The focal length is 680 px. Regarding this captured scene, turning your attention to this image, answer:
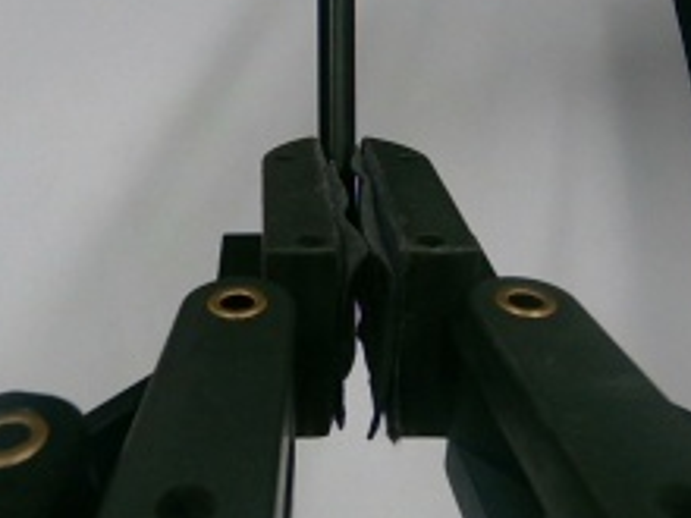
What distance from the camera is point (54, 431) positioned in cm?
5.9

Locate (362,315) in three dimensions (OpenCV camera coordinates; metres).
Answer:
(0.002, 0.008, 0.099)

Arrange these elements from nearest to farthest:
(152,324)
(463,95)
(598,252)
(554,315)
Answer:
(554,315)
(152,324)
(598,252)
(463,95)

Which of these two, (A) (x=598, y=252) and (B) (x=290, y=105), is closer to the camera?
(A) (x=598, y=252)

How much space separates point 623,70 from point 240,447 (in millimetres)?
368

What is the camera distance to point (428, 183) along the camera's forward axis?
3.96 inches

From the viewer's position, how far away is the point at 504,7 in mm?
404

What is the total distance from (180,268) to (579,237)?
159mm

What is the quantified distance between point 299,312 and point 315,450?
13.6 centimetres

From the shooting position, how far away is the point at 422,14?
39.3cm

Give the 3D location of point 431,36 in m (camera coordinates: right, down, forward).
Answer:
(0.047, -0.124, 0.376)

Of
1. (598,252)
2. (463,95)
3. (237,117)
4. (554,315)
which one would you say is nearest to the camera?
(554,315)

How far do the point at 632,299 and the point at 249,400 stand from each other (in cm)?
23.1

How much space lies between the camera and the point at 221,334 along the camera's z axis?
2.80 inches

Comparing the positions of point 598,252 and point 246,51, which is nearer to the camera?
point 598,252

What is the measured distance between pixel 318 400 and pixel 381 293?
0.02m

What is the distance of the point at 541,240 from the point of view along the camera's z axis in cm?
27.9

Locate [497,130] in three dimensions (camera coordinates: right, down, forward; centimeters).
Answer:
(7.1, -6.1, 32.5)

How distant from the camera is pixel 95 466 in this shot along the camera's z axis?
6.4 centimetres

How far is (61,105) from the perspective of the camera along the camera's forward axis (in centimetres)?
31.0

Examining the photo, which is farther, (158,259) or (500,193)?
(500,193)

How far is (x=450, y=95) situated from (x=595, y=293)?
0.13 metres

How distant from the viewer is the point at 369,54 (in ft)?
1.18
